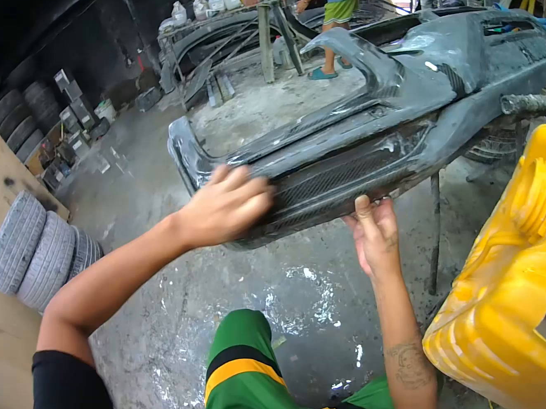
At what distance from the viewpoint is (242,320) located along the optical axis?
616mm

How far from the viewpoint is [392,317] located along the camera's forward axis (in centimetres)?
31.0

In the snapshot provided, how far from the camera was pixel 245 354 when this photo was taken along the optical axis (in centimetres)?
52.2

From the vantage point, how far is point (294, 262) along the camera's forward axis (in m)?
1.027

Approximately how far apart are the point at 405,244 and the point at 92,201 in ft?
8.555

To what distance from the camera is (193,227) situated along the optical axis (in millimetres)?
314

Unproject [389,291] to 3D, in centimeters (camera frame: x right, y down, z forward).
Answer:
(16.2, 12.4, 31.5)

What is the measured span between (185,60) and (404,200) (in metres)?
3.597

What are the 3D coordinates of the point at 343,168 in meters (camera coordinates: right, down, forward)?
(0.094, -0.049, 0.332)

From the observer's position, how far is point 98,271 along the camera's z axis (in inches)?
9.78

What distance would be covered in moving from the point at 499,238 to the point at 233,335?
0.589 m

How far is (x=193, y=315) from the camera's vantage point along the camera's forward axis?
1003 mm

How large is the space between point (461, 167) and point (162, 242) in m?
1.411

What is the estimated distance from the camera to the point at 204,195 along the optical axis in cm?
32.2

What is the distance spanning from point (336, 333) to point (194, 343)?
57.7cm

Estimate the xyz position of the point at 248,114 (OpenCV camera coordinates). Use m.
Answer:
(-0.211, -0.722, 1.957)

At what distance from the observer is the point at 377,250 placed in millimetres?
316
